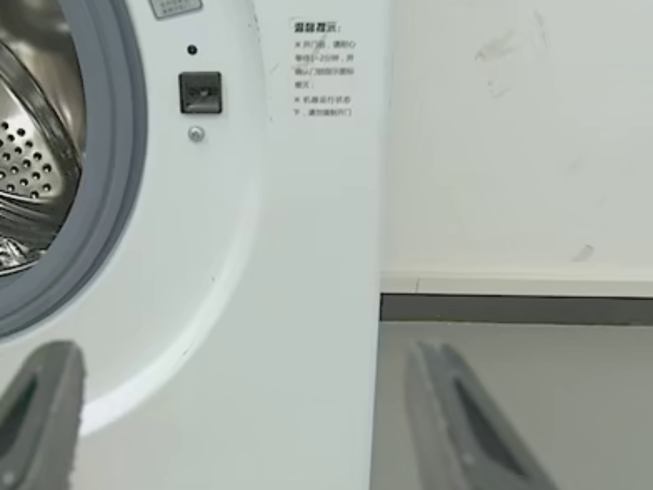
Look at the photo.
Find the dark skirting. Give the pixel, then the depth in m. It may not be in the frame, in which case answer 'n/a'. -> (635,314), 1.152 meters
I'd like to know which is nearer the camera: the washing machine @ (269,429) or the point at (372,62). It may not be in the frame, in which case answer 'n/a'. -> Pretty sure it's the point at (372,62).
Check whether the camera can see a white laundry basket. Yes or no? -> no
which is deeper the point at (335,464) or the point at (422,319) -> Probably the point at (422,319).
